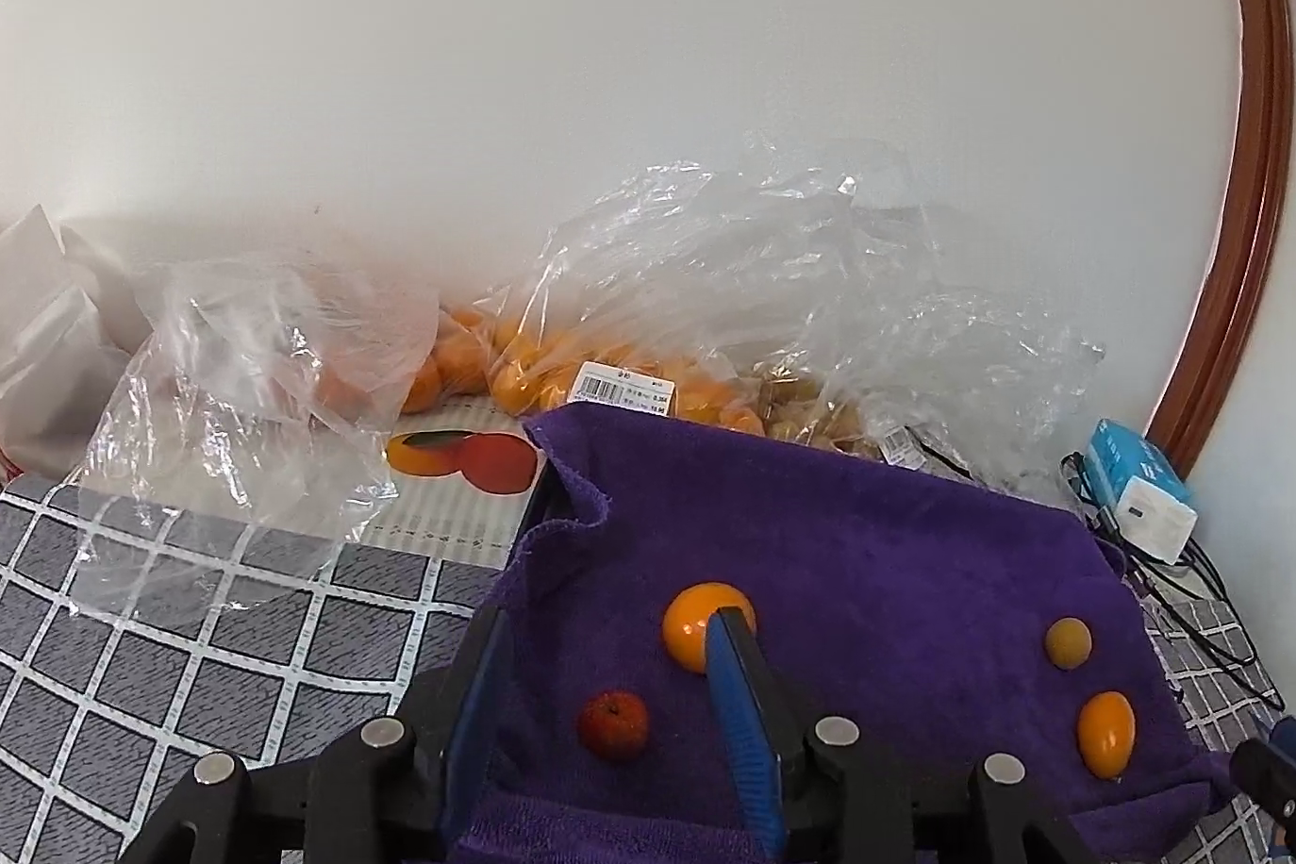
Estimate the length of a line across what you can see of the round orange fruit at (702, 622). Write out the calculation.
True size ≈ 3.3 cm
Edges: (669, 651), (740, 591)
Size in the image = √((740 − 669)² + (651 − 591)²) = 93 px
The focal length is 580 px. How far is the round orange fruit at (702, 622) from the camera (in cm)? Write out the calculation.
Distance from the camera = focal length × true size / size in the image = 580 × 3.3 / 93 = 20.6 cm
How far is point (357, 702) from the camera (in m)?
0.172
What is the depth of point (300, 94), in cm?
31.1
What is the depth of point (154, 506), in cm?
20.4
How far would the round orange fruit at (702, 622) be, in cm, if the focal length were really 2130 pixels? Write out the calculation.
Distance from the camera = focal length × true size / size in the image = 2130 × 3.3 / 93 = 75.6 cm
